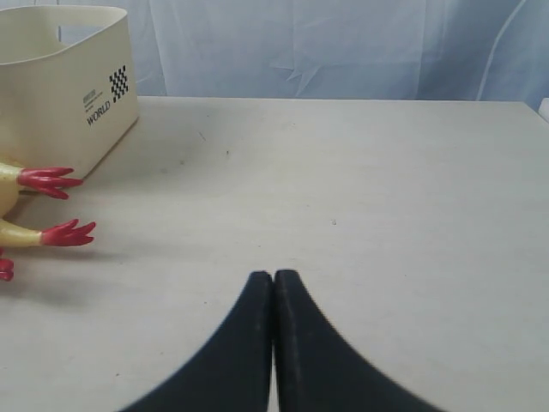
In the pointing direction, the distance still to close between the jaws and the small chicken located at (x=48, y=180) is 22.0 cm.
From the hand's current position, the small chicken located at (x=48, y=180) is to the left.
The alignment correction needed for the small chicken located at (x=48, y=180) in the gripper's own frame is 17.7 cm to the left and 3.9 cm down.
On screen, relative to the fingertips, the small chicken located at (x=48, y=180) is higher.
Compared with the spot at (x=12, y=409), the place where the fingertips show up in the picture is higher.
